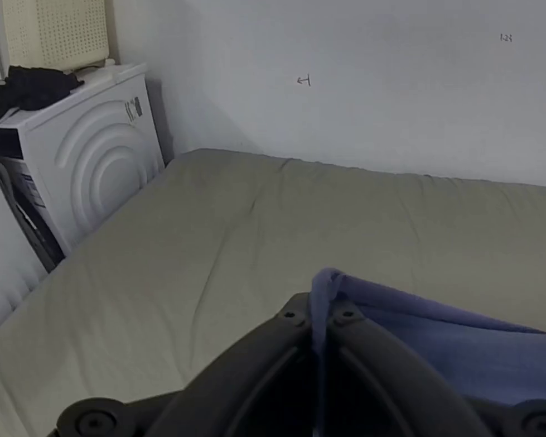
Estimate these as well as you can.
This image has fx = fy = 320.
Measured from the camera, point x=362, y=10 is 30.7 inches away.
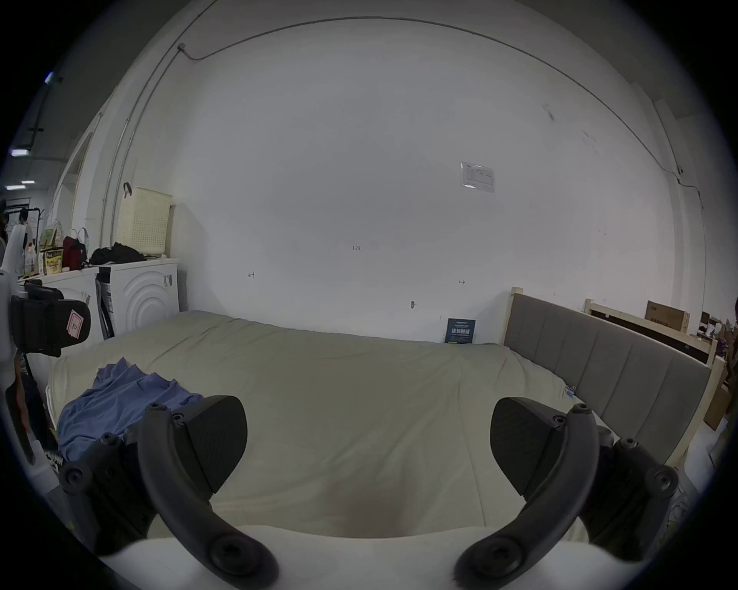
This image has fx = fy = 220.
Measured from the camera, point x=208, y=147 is 43.5 inches away.
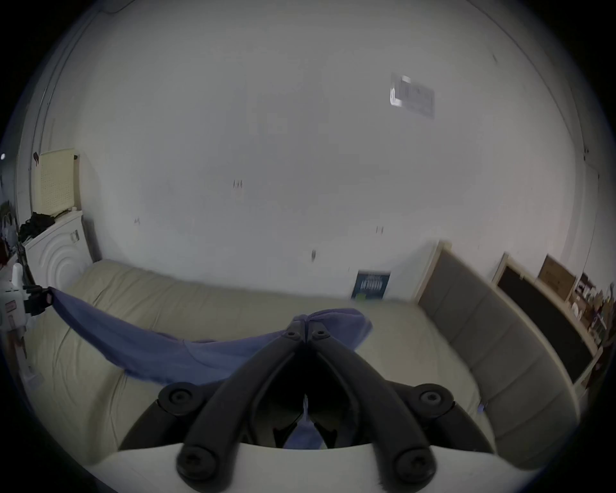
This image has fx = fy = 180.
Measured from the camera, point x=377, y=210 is 28.6 inches away.
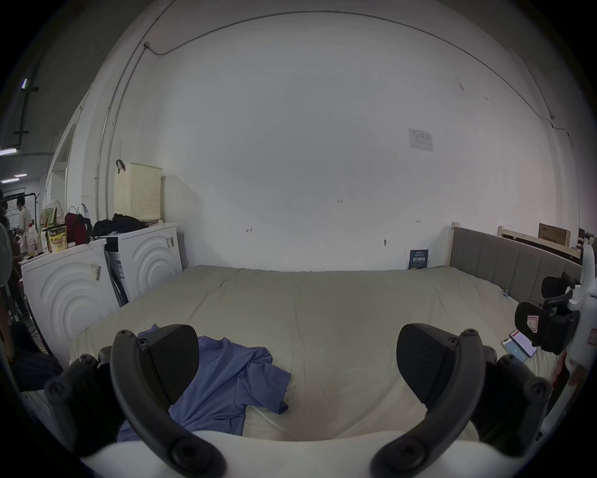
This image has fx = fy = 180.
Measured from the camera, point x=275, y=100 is 41.9 inches away.
